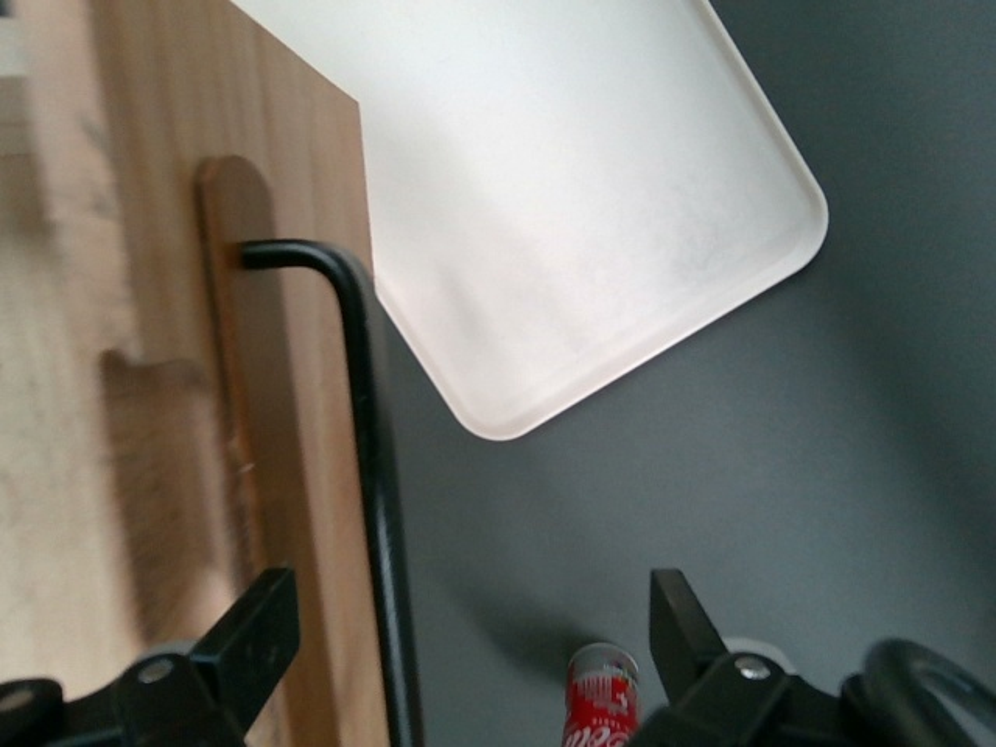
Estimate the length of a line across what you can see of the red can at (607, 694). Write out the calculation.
True span ≈ 5.0 cm
Edge pixels: (565, 694), (638, 694)
Apparent span = 638 - 565 = 73 px
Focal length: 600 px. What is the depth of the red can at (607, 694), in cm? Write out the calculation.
Distance = focal length · true span / apparent span = 600 · 5.0 / 73 = 41.1 cm
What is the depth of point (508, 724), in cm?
46.5
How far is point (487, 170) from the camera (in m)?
0.39
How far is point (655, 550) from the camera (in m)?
0.42
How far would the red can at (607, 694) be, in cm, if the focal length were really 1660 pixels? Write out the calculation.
Distance = focal length · true span / apparent span = 1660 · 5.0 / 73 = 113.7 cm
